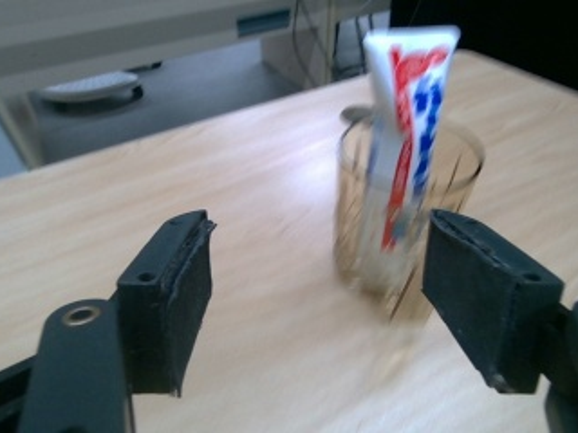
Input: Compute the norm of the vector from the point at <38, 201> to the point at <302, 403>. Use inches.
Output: 11.6 in
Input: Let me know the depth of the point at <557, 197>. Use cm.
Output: 34.1 cm
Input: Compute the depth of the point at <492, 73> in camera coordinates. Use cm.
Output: 52.6 cm
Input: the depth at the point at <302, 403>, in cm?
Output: 21.6 cm
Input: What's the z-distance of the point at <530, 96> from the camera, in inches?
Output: 18.7 in
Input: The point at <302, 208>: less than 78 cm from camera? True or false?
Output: true
